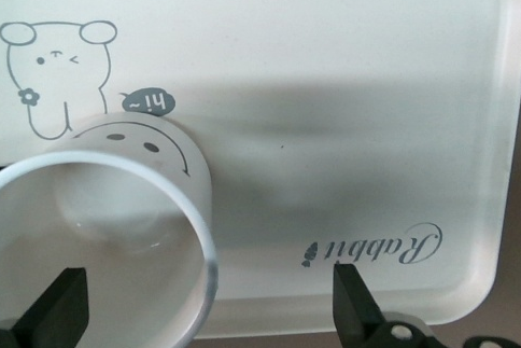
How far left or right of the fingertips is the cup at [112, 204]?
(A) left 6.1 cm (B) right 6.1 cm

A

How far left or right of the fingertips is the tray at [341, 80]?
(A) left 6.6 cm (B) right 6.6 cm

B

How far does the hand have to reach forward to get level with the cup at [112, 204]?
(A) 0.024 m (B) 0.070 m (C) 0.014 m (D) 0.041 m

B

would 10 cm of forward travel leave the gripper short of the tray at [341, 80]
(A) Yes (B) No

B

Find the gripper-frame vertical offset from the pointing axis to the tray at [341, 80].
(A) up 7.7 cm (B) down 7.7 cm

A

